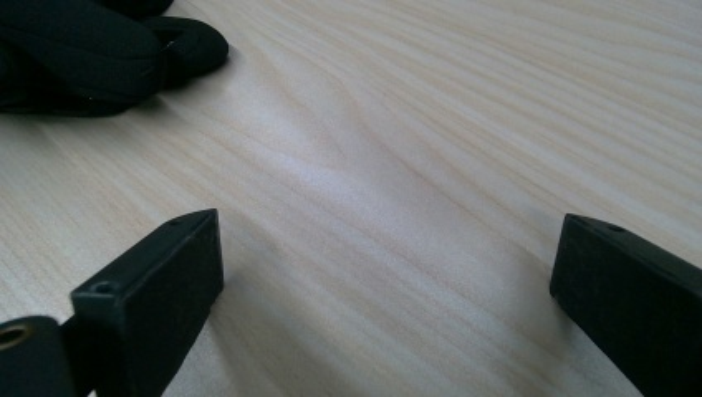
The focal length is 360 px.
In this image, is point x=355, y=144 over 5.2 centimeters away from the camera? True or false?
true
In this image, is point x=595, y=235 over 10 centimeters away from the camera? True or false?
false
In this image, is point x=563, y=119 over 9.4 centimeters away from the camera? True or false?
true
